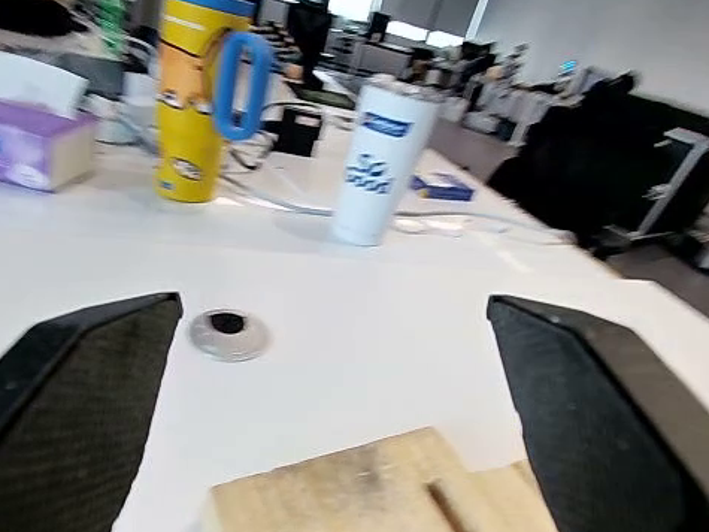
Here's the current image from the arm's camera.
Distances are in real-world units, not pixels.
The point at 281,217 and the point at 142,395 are 0.47 m apart.
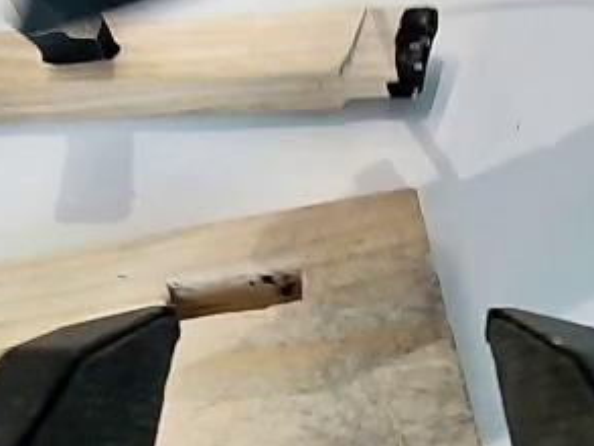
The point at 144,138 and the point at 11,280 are 0.08 m apart.
